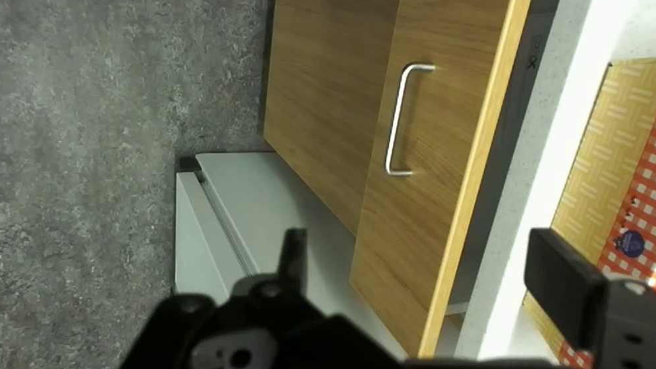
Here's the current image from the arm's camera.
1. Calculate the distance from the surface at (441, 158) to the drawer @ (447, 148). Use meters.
0.012 m.
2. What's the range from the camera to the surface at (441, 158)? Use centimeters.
43.9 cm.
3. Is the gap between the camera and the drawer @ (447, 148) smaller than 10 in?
Nope.
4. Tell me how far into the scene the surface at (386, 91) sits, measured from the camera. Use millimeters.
526 mm.
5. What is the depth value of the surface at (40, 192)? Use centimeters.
108.4 cm.
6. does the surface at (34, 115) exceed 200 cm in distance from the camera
Nope.
